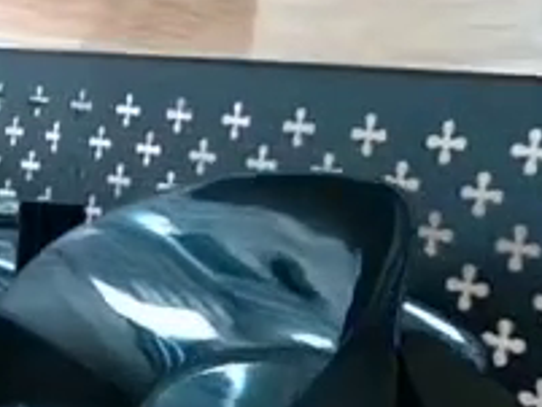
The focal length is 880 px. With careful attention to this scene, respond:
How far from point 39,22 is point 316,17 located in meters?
0.17

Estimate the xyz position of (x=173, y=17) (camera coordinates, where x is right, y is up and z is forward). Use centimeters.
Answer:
(-4.2, 8.1, 38.7)

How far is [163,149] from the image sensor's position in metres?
0.19

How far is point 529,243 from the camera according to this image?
5.51 inches

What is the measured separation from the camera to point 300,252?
11.8 cm

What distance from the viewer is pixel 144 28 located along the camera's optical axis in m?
0.40

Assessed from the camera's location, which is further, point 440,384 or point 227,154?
point 227,154

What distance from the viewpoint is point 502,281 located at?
0.14m

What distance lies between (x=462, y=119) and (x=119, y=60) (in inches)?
3.48

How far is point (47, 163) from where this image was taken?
217 mm

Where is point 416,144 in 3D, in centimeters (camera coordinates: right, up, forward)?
(2.6, 1.0, 15.4)

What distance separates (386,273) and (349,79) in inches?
2.46

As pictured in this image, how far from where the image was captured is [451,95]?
0.496 ft

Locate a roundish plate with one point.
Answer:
[190, 365]

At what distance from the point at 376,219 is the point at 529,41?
0.19 meters

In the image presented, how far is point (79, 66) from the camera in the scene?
0.21 m
